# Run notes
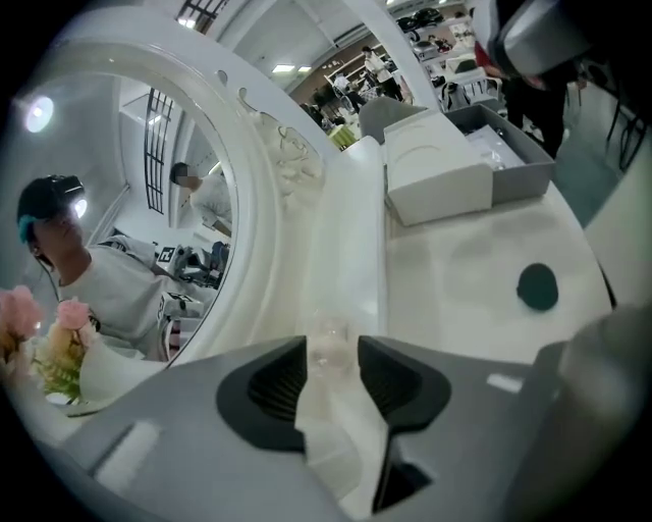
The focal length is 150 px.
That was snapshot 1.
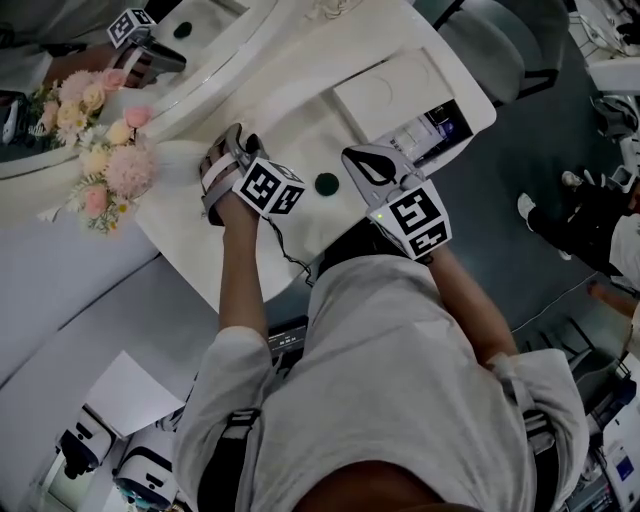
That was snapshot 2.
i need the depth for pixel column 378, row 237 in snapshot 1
16.9 cm.
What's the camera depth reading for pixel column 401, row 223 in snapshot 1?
25.8 cm.
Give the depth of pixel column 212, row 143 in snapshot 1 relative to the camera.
17.6 cm.
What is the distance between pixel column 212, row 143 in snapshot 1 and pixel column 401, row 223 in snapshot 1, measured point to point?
35.1 cm.
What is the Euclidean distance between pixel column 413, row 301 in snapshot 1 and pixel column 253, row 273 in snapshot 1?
20.6 cm.
